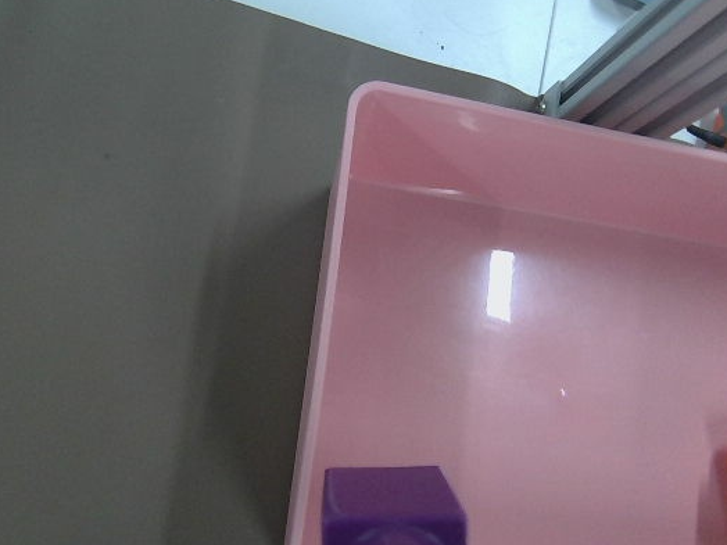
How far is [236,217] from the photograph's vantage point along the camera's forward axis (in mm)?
370

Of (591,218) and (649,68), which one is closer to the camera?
(649,68)

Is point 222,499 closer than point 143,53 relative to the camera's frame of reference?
Yes

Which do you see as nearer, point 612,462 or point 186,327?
point 186,327

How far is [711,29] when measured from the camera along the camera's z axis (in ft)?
0.958

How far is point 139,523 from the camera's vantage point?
1.081ft

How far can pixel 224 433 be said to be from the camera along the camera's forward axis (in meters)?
0.346

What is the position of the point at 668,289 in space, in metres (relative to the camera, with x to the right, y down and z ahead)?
(0.194, 0.011, 0.416)

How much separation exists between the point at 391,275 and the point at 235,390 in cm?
11.1

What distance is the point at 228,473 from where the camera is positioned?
0.343 meters

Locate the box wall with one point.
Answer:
[321,395]

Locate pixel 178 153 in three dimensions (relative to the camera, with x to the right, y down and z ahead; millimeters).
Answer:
(-107, -69, 371)

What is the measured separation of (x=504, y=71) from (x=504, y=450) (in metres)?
0.325

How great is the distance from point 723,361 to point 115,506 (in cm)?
37.1

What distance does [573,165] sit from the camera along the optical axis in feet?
1.130

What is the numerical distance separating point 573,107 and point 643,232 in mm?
100

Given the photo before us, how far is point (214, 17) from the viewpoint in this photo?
1.287ft

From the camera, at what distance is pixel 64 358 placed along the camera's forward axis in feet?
1.107
